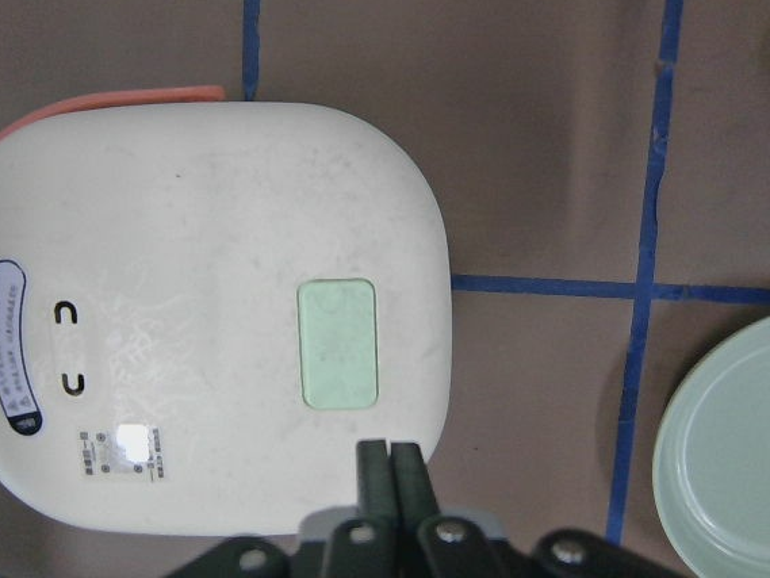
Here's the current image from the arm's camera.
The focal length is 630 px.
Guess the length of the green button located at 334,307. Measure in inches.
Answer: Around 1.7 in.
